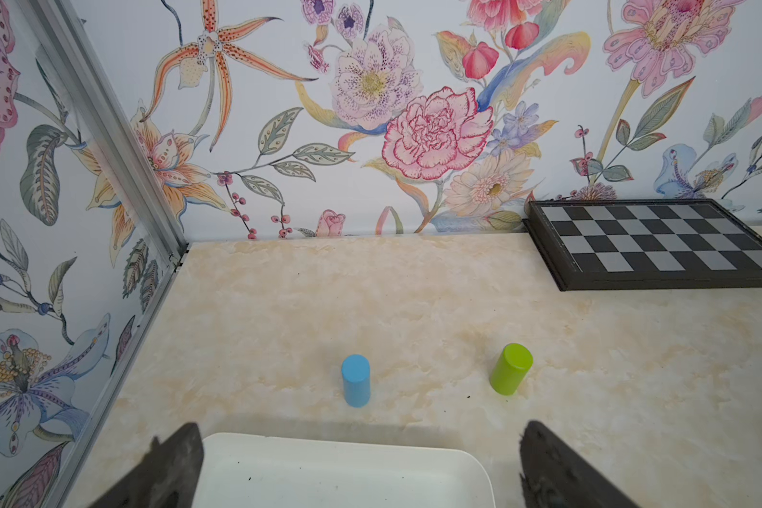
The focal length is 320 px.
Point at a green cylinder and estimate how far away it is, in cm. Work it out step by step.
Pixel: (514, 364)
Edge pixels: (499, 393), (523, 346)
Apparent span = sqrt((523 - 499)^2 + (393 - 346)^2) = 53 px
Real span: about 5.9 cm
Distance = focal length * real span / apparent span = 320 * 5.9 / 53 = 35.6 cm
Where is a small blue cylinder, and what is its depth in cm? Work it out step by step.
Pixel: (357, 372)
Edge pixels: (355, 354), (356, 407)
Apparent span = sqrt((356 - 355)^2 + (407 - 354)^2) = 53 px
Real span: about 5.9 cm
Distance = focal length * real span / apparent span = 320 * 5.9 / 53 = 35.6 cm
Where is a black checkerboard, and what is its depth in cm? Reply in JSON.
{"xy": [684, 244], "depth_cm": 47.8}
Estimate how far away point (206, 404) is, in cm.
36.7
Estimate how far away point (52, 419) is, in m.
0.362
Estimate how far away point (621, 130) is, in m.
0.478
